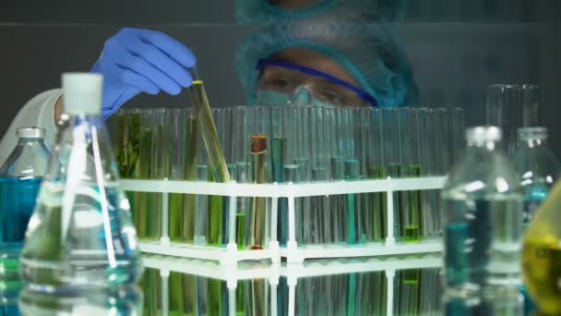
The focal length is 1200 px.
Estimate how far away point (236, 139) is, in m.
1.294
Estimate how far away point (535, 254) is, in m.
0.843
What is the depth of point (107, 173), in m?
0.907
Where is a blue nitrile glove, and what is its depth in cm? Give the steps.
Location: (141, 66)
Endpoints: (90, 71), (192, 53)
Span in pixels = sqrt((192 - 90)^2 + (71 - 53)^2) = 104 px
Physical span ≈ 12.4 cm
Depth = focal length * physical span / span in pixels = 1200 * 12.4 / 104 = 143.1 cm
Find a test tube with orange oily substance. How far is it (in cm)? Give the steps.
Location: (258, 200)
Endpoints: (257, 249), (259, 135)
Span in pixels = sqrt((259 - 257)^2 + (249 - 135)^2) = 114 px
Physical span ≈ 11.9 cm
Depth = focal length * physical span / span in pixels = 1200 * 11.9 / 114 = 125.3 cm
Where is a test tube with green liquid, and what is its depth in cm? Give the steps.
Location: (242, 175)
Endpoints: (242, 106), (242, 249)
Span in pixels = 249 - 106 = 143 px
Physical span ≈ 15.2 cm
Depth = focal length * physical span / span in pixels = 1200 * 15.2 / 143 = 127.6 cm
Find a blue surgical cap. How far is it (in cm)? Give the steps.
Location: (340, 47)
Endpoints: (242, 43), (410, 67)
Span in pixels = sqrt((410 - 242)^2 + (67 - 43)^2) = 170 px
Physical span ≈ 25.7 cm
Depth = focal length * physical span / span in pixels = 1200 * 25.7 / 170 = 181.4 cm
